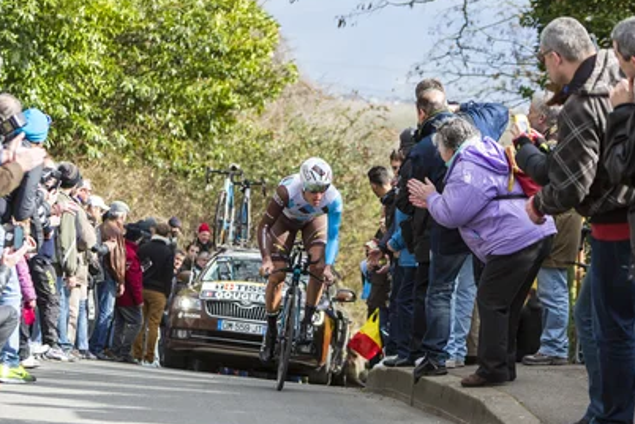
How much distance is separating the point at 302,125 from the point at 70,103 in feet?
66.7

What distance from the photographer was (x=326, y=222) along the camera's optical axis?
1487 cm

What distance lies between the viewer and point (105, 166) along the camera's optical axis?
4156 centimetres

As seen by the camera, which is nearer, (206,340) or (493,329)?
(493,329)

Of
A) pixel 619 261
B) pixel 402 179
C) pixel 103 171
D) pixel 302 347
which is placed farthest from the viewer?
pixel 103 171

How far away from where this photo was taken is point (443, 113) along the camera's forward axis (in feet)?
41.4

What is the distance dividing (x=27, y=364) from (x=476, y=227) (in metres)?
6.00

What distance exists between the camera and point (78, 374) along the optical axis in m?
15.0

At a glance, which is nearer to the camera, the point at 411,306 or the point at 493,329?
the point at 493,329

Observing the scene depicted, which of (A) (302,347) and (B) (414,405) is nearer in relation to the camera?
(B) (414,405)

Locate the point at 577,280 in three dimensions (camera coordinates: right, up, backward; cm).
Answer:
(252, -67, -1478)

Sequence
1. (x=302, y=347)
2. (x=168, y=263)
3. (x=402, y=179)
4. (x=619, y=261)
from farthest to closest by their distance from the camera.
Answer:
(x=168, y=263) > (x=302, y=347) > (x=402, y=179) > (x=619, y=261)

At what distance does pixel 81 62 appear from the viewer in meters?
33.6

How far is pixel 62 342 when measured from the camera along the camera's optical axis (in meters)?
18.6

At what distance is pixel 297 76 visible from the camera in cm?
4595

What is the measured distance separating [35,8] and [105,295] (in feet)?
38.2

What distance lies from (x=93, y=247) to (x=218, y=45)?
879 inches

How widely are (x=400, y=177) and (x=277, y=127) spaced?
142 feet

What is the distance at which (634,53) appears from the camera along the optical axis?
25.9ft

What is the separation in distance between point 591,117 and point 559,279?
17.9 feet

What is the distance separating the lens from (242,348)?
18853 mm

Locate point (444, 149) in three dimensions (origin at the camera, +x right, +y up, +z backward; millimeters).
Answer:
(974, 478, -11667)

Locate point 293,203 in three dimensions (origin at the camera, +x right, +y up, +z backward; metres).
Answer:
(-0.24, 0.08, -14.62)
